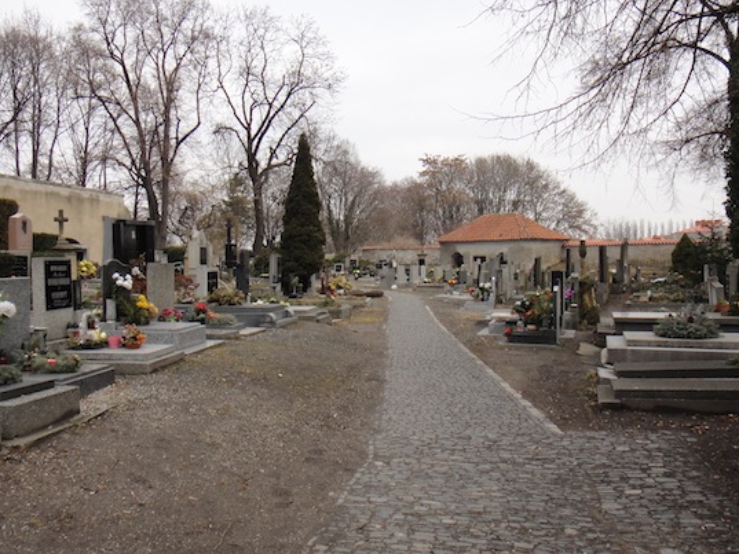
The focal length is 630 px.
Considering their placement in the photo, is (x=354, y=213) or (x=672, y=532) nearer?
(x=672, y=532)

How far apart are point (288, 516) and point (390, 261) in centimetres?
3777

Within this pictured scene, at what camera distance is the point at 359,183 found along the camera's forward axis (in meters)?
62.7

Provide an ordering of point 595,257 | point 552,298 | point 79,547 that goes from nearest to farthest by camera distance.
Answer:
1. point 79,547
2. point 552,298
3. point 595,257

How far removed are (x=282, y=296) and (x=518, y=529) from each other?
18.9 metres

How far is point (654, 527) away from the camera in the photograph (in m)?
4.13

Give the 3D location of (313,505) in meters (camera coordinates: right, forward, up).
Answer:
(-0.41, 4.58, -1.66)

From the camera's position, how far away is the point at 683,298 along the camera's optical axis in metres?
18.4

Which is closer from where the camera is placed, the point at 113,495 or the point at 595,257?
the point at 113,495

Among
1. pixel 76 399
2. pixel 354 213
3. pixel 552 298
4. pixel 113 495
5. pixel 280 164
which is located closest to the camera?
pixel 113 495

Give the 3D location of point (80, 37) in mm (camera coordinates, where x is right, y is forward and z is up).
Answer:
(-14216, 30791, 11783)

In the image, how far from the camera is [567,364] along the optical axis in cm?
1089

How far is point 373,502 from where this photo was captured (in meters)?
4.64

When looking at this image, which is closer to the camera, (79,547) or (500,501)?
(79,547)

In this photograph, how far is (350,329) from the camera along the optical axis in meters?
16.1

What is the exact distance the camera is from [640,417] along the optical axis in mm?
6883

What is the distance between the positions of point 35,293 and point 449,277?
3215 centimetres

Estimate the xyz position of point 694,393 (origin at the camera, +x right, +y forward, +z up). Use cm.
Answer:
(353, 688, -127)

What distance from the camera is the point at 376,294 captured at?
2931cm

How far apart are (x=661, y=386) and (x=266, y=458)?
14.7 feet

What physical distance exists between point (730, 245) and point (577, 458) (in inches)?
655

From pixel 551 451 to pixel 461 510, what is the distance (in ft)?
5.71

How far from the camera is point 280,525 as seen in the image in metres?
4.17
